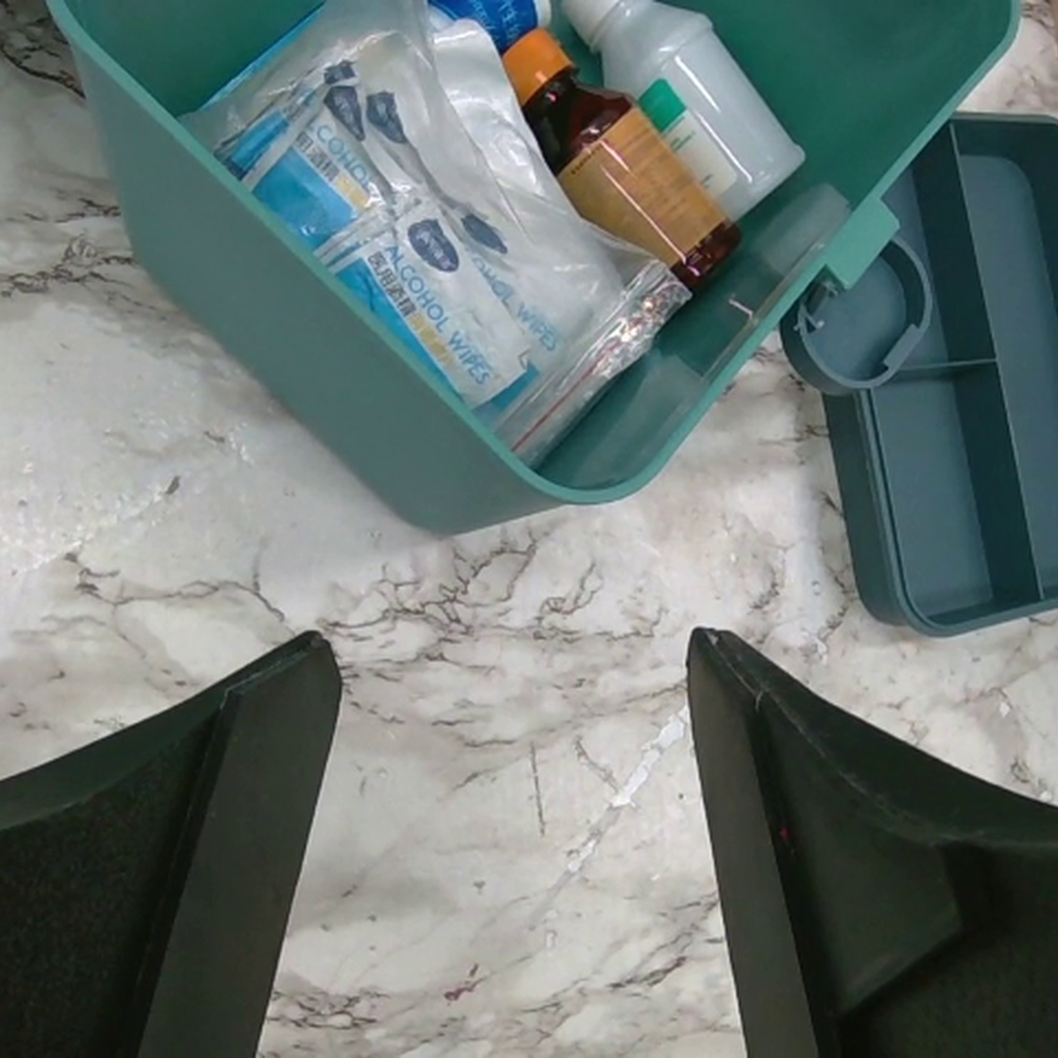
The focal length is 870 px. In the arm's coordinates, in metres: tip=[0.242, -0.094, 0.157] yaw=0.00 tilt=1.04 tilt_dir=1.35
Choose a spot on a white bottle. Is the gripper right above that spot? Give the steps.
White bottle: at (664, 54)
Going straight down, the gripper lands at: (375, 651)
Error right in the image: about 0.087 m
Error up in the image: about 0.202 m
Image right, in the arm's axes = (cos(yaw), sin(yaw)) = (cos(0.00), sin(0.00)) = (1.000, 0.000)
Image up, in the arm's axes = (-sin(yaw), cos(yaw)) = (0.000, 1.000)
Move = error right * image right + error up * image up = 0.087 * (1.000, 0.000) + 0.202 * (0.000, 1.000) = (0.087, 0.202) m
Goal = tip + move = (0.242, -0.094) + (0.087, 0.202) = (0.329, 0.108) m
Distance to move = sqrt(0.087^2 + 0.202^2) = 0.220 m
Lined up (within 0.02 m)? 0.220 >= 0.02, so no
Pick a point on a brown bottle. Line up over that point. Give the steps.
Brown bottle: at (624, 181)
Going straight down, the gripper lands at: (375, 651)
Error right in the image: about 0.071 m
Error up in the image: about 0.153 m
Image right, in the arm's axes = (cos(yaw), sin(yaw)) = (cos(0.00), sin(0.00)) = (1.000, 0.000)
Image up, in the arm's axes = (-sin(yaw), cos(yaw)) = (0.000, 1.000)
Move = error right * image right + error up * image up = 0.071 * (1.000, 0.000) + 0.153 * (0.000, 1.000) = (0.071, 0.153) m
Goal = tip + move = (0.242, -0.094) + (0.071, 0.153) = (0.313, 0.059) m
Distance to move = sqrt(0.071^2 + 0.153^2) = 0.169 m
Lined up to begin with (within 0.02 m)? 0.169 >= 0.02, so no
